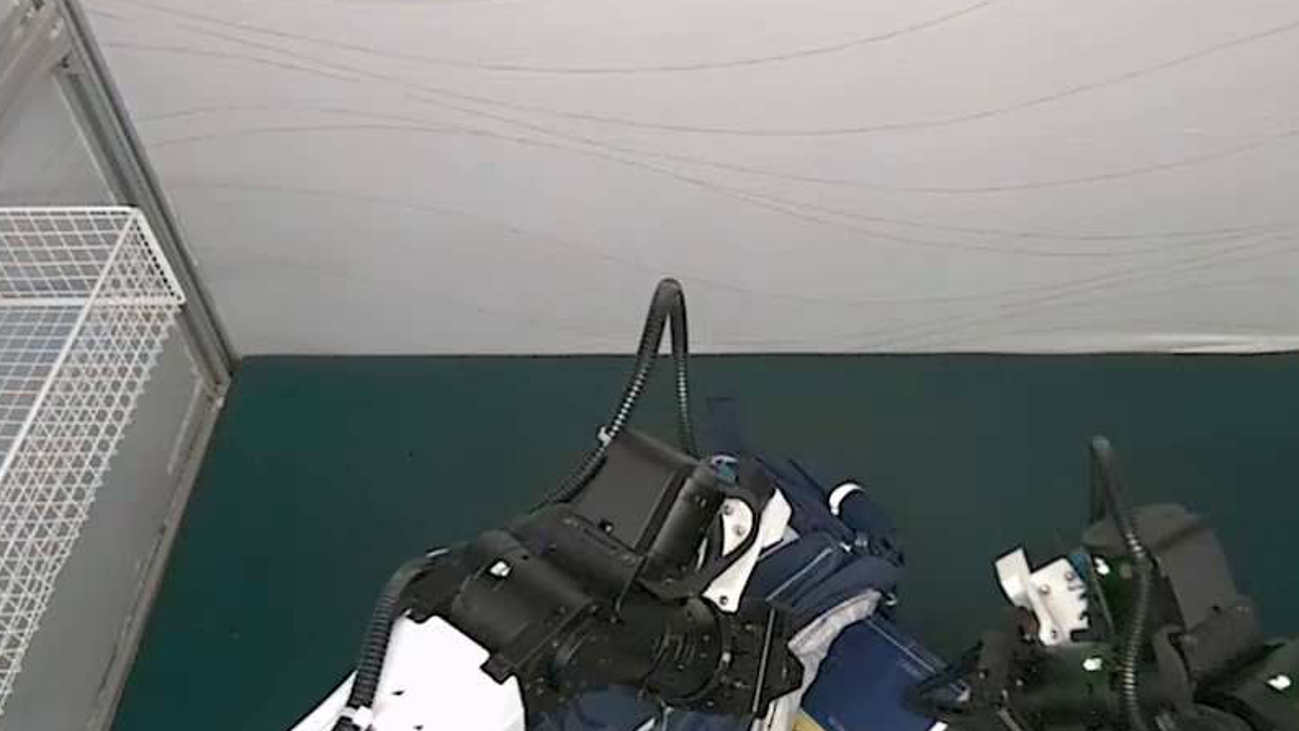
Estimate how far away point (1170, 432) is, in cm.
119.9
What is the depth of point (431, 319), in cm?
122.4
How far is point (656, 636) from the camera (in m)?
0.620
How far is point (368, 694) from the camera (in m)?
0.484
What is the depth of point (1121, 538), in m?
0.618
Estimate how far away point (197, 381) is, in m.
1.245
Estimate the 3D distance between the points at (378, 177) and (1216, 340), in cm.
86.3
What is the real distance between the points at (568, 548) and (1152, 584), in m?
0.299
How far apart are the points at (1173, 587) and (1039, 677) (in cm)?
11.4
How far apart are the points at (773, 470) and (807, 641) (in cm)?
34.5
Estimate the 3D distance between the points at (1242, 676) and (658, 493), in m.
0.307
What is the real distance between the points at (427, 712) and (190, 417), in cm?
84.3
